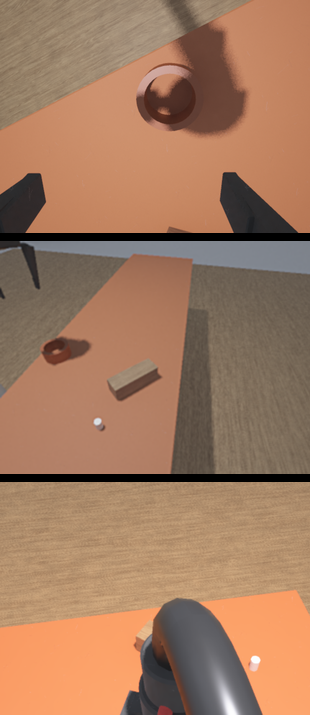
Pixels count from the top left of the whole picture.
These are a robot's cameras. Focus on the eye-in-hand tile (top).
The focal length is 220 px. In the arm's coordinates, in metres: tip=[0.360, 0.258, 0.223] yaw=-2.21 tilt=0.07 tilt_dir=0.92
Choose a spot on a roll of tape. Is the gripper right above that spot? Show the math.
Roll of tape: at (170, 119)
Spot straight below the gripper: (156, 89)
Error right in the image: about 0.024 m
Error up in the image: about -0.044 m
Image right, in the arm's axes = (cos(yaw), sin(yaw)) = (cos(-2.21), sin(-2.21)) = (-0.597, -0.803)
Image up, in the arm's axes = (-sin(yaw), cos(yaw)) = (0.803, -0.597)
Move = error right * image right + error up * image up = 0.024 * (-0.597, -0.803) + (-0.044) * (0.803, -0.597) = (-0.050, 0.007) m
Target = tip + move = (0.360, 0.258) + (-0.050, 0.007) = (0.310, 0.265) m
Distance to move = sqrt((-0.050)^2 + 0.007^2) = 0.050 m
Lined up (within 0.02 m)? 0.050 >= 0.02, so no
